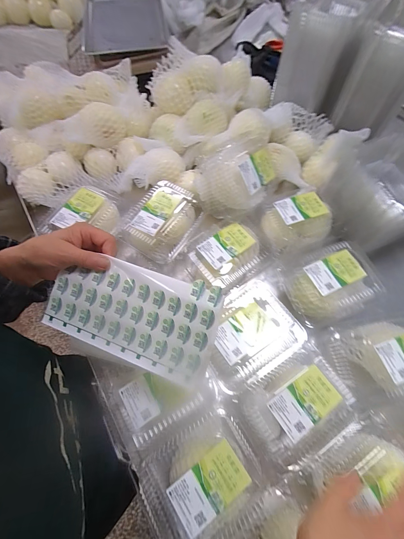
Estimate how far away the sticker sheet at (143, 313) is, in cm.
30.3
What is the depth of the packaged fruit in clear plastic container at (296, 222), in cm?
54.2
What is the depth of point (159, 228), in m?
0.498
